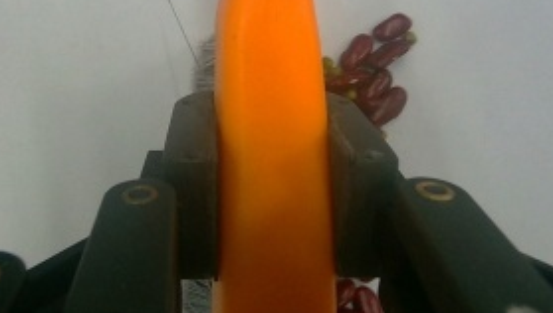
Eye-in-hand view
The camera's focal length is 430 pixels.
> For this image, is point (296, 64) less than 4 cm away from the camera?
No.
> I'm wondering how far point (296, 64) is from point (540, 173).
11.3 cm.
> Checking: how far is point (284, 224) from my camera right now?
7.8 cm.
> Would you say point (540, 173) lies more than 8.6 cm from where the camera is?
Yes.
> What's the spatial distance between point (179, 90) and point (54, 195)?
5.8 cm.
> What's the camera's distance to point (230, 240)?
7.8 cm.
> Estimate how far from the lens point (54, 195) is.
14.6 cm.
